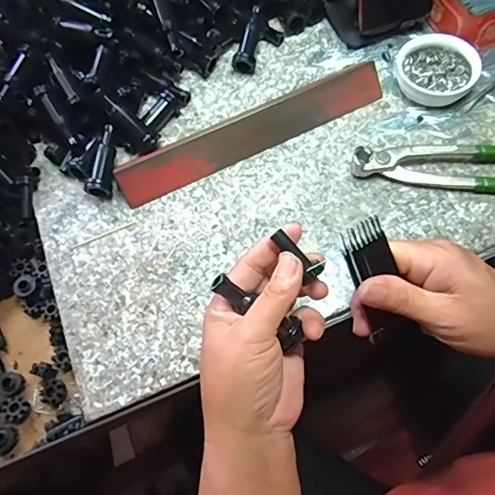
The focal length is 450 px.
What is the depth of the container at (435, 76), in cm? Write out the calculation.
Endpoints: (394, 70), (481, 70)
Actual size ≈ 8.2 cm
Apparent size = 481 - 394 = 87 px
Depth = focal length * actual size / apparent size = 450 * 8.2 / 87 = 42.4 cm
